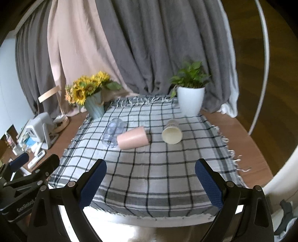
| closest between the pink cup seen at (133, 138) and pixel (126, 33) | The pink cup seen at (133, 138) |
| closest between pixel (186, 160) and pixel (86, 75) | Pixel (186, 160) |
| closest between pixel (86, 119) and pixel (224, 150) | Pixel (224, 150) |
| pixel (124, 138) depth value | 39.7 cm |
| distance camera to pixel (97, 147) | 45.0 cm |
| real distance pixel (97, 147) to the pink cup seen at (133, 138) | 18.4 cm |
